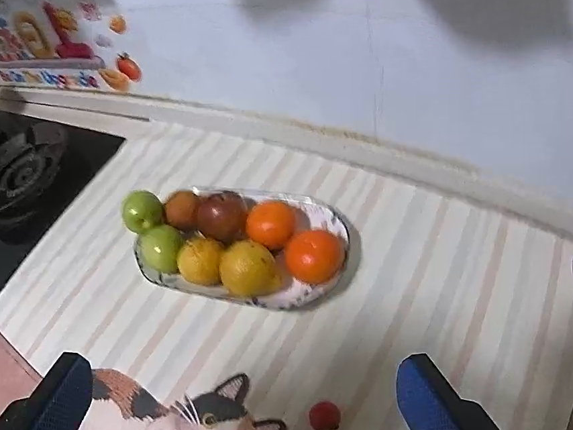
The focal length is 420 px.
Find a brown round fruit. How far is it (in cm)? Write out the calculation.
Position in the image: (221, 213)
Opposite edges: (198, 206), (244, 223)
Apparent size = √((244 - 198)² + (223 - 206)²) = 49 px
Real size ≈ 5.9 cm
Distance from the camera = focal length · real size / apparent size = 420 · 5.9 / 49 = 50.6 cm
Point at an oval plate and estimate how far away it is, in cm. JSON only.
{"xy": [296, 295], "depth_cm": 44.4}
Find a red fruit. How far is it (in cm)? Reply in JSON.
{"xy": [325, 416], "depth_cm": 35.3}
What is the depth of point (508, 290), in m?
0.392
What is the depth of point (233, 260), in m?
0.430
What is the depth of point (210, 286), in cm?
47.1
